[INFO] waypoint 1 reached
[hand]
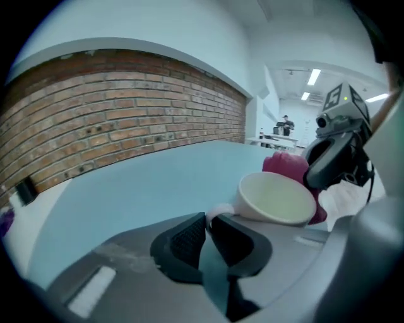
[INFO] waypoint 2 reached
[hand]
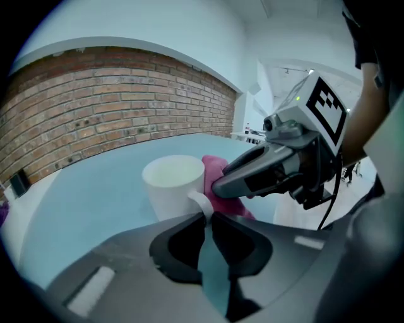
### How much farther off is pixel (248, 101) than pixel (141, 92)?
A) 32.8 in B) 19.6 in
A)

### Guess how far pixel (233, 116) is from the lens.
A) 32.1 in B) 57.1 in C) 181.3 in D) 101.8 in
B)

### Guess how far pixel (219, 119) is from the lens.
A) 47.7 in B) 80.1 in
A)

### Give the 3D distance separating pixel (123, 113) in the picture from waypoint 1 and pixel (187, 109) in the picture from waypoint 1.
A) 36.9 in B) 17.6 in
B)

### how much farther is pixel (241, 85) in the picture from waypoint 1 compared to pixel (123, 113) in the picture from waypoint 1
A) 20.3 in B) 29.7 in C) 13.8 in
A)

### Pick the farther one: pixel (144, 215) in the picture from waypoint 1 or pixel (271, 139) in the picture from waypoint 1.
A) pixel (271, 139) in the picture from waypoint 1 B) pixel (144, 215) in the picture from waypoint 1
A)

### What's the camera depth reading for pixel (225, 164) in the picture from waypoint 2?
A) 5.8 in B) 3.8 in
A)

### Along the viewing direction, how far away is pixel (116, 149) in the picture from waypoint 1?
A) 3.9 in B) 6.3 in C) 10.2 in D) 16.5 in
D)

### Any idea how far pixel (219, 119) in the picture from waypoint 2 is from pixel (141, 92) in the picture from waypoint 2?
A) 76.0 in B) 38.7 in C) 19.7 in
B)

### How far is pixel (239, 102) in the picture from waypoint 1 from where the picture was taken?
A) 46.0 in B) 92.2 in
A)

